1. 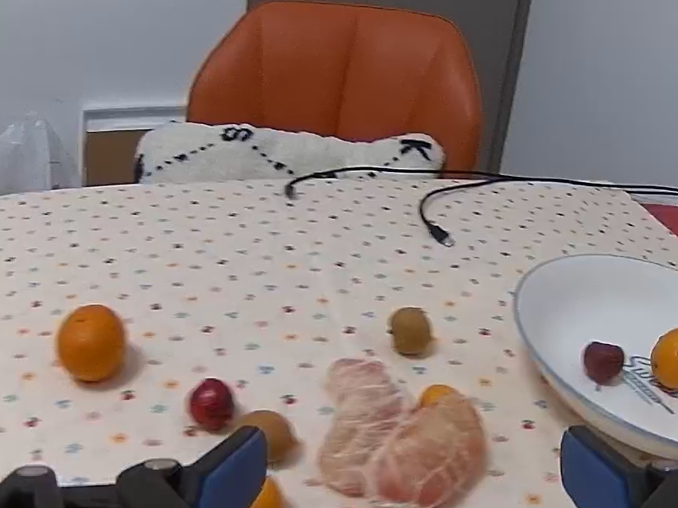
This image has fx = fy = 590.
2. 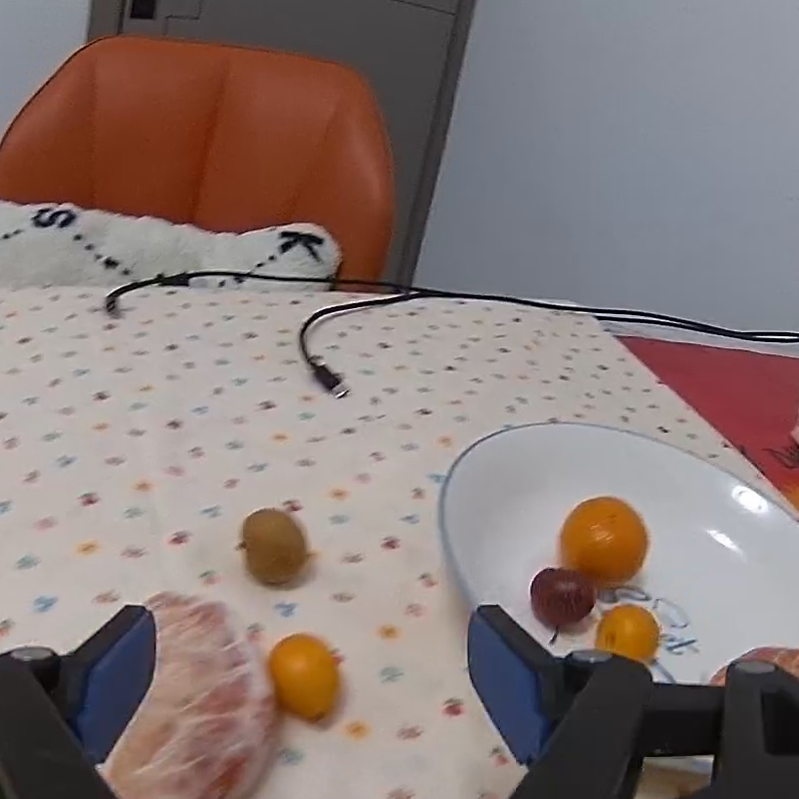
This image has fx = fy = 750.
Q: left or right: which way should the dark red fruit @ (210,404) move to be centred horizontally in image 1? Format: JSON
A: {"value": "right"}
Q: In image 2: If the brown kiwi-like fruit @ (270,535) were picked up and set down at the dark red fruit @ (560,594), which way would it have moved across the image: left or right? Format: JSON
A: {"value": "right"}
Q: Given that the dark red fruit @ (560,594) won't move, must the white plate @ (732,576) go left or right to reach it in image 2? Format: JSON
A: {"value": "left"}
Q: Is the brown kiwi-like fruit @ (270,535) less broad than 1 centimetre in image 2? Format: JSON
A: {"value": false}
